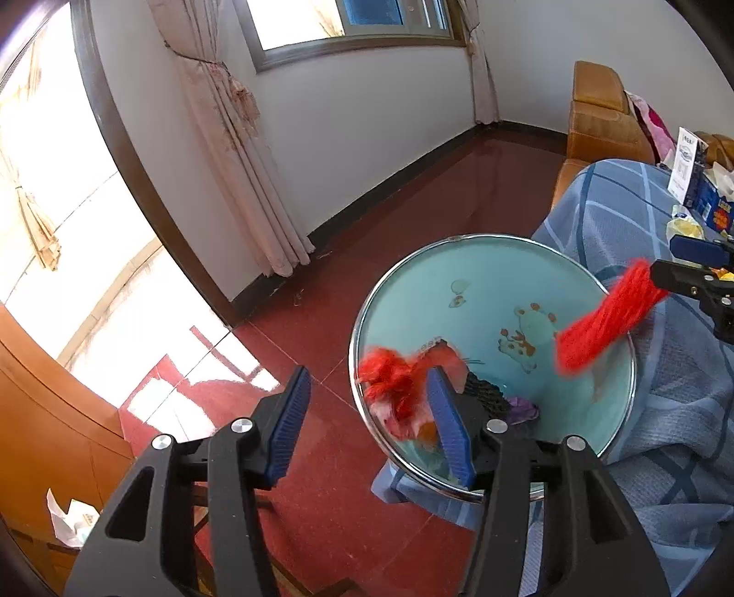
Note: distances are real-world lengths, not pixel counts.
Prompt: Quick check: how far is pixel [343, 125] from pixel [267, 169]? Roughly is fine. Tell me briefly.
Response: The distance of pixel [343, 125] from pixel [267, 169] is about 52 cm.

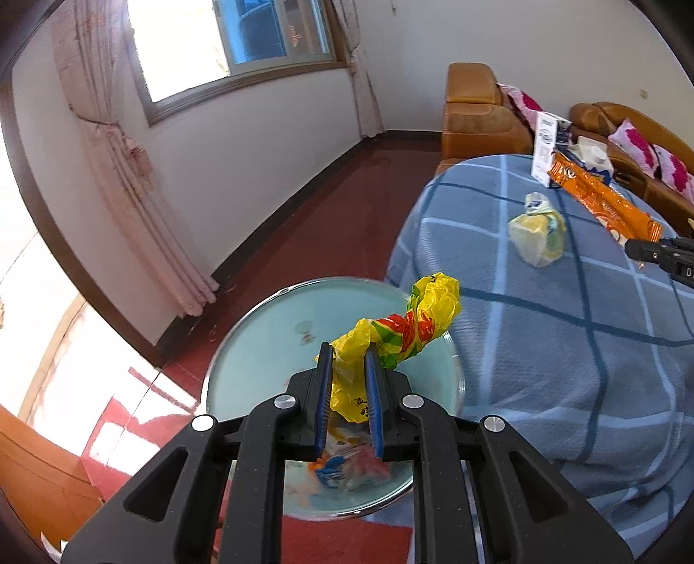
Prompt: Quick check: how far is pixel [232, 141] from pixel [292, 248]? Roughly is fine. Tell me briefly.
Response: The distance of pixel [232, 141] from pixel [292, 248] is about 66 cm.

